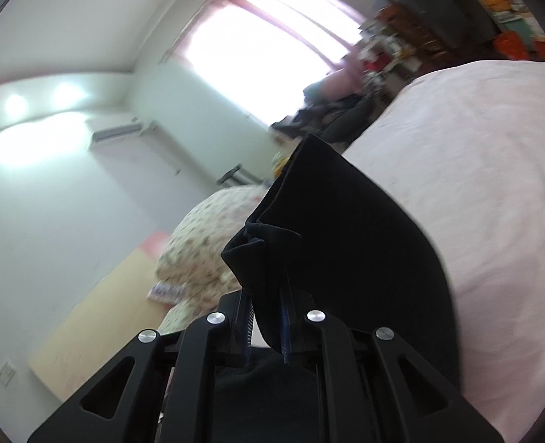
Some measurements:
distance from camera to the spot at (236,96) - 220 cm.
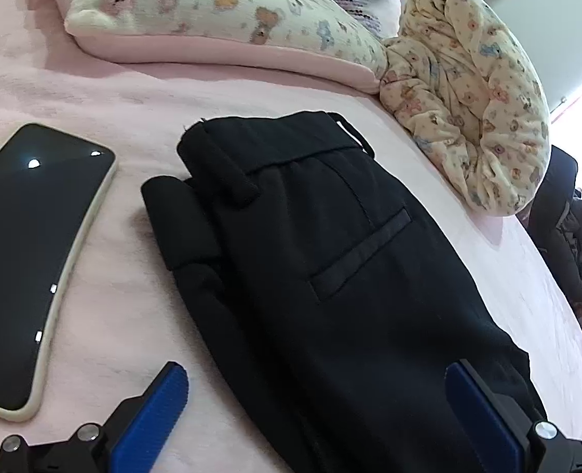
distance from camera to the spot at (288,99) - 35 cm.
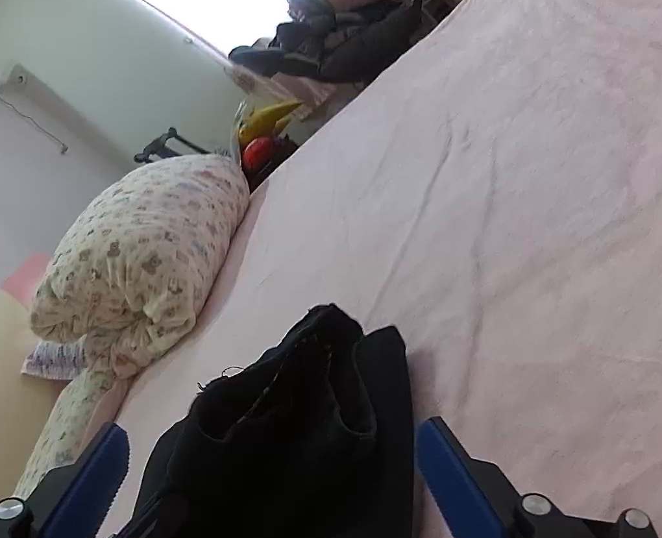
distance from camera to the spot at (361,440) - 21 cm.
